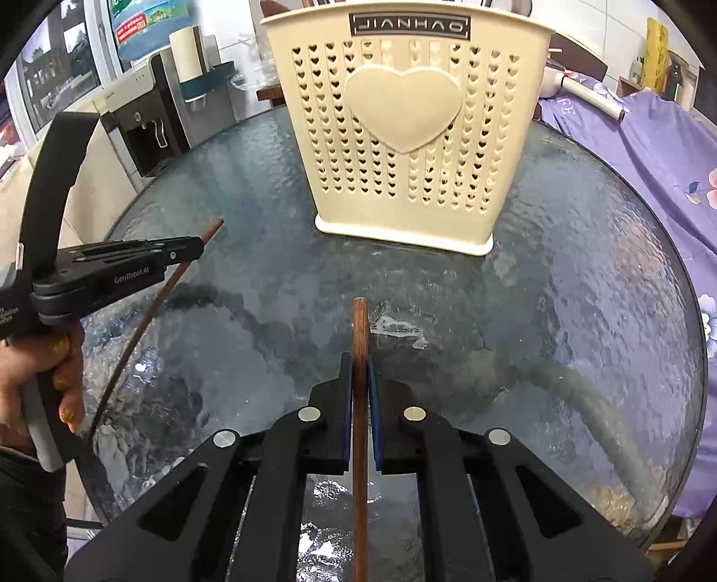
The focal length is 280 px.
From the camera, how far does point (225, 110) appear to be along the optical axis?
710 mm

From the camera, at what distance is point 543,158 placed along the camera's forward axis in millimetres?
279

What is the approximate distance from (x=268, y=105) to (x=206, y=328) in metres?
0.853

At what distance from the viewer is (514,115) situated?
0.316 ft

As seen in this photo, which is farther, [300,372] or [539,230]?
[539,230]

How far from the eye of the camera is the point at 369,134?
0.132m

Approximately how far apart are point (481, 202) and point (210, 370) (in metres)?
0.195

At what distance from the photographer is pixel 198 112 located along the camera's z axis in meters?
0.603

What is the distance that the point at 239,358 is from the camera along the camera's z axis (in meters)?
0.154

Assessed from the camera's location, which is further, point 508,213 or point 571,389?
point 508,213

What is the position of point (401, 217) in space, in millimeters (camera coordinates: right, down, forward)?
(29, -48, 178)

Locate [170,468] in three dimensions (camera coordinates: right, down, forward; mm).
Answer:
(-114, 109, 110)

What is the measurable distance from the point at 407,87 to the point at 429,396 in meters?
0.154

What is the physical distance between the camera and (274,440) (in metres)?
0.065

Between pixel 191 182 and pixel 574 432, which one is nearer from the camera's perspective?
pixel 574 432

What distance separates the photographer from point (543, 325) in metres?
0.149

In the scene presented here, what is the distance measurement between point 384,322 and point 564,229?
0.193 metres
